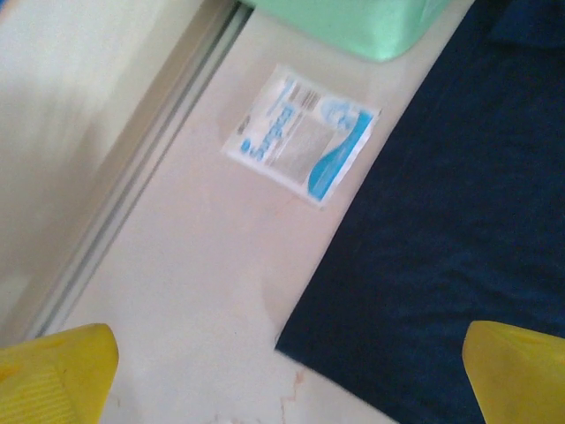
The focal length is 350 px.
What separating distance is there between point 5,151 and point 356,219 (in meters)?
0.275

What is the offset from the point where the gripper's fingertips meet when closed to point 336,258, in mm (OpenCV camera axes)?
(41, 2, 181)

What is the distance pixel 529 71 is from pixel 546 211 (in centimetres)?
11.8

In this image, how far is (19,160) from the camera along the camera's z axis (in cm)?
27.4

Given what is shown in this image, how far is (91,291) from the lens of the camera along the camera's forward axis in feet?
0.993

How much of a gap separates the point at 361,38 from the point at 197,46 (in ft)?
0.555

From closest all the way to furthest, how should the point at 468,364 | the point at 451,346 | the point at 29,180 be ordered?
the point at 468,364 → the point at 451,346 → the point at 29,180

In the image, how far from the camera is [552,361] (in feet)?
0.222

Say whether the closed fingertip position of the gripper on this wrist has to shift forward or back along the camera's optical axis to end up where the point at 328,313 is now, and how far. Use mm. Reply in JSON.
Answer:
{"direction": "forward", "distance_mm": 172}

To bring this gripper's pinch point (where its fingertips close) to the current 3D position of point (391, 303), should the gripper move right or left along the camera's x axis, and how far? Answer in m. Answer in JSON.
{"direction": "right", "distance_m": 0.080}

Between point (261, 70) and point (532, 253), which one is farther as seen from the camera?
point (261, 70)

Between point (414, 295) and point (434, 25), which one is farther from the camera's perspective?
point (434, 25)

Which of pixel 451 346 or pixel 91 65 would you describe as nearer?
pixel 451 346

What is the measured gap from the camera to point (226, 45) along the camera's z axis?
34.4 cm

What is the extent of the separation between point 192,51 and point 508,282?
0.350 metres

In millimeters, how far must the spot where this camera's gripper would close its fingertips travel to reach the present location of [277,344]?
186

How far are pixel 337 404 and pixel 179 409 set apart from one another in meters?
0.122

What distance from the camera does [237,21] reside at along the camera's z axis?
0.351 meters

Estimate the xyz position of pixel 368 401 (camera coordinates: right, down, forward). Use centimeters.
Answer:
(6.1, 13.6, 24.7)

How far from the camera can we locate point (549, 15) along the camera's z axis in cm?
25.8

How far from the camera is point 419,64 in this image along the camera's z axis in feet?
0.987

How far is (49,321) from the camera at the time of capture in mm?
307

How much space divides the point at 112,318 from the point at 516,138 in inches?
14.30

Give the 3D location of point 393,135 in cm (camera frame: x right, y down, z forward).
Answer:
(9.2, -6.3, 28.9)

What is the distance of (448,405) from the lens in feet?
0.781

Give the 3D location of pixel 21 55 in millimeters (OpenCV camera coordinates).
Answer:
(-184, -110, 242)

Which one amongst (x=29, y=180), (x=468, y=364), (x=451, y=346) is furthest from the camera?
(x=29, y=180)
